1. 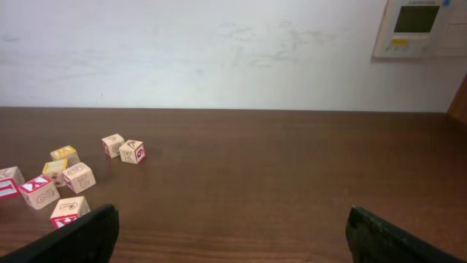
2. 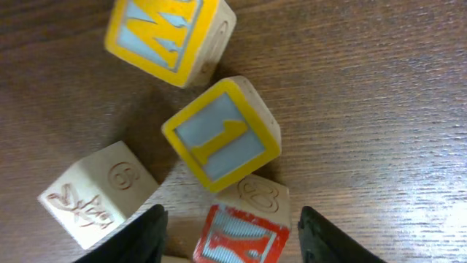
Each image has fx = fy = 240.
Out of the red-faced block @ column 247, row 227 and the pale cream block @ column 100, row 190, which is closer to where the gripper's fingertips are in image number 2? the red-faced block
